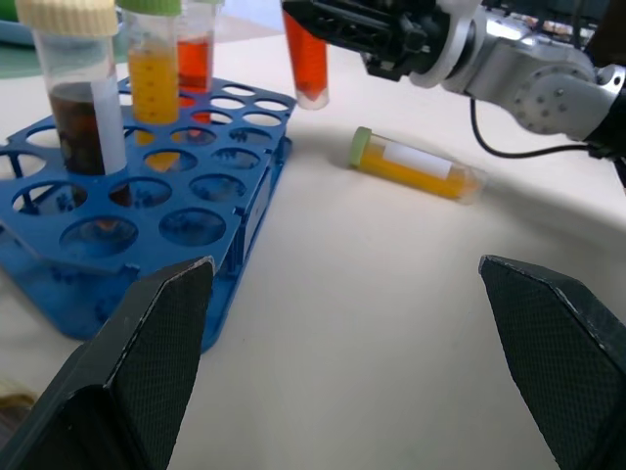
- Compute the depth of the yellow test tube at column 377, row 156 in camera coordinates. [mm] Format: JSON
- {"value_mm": 330}
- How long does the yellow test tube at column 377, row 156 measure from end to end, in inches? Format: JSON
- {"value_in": 4.5}
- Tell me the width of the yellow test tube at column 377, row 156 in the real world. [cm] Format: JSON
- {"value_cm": 3.1}
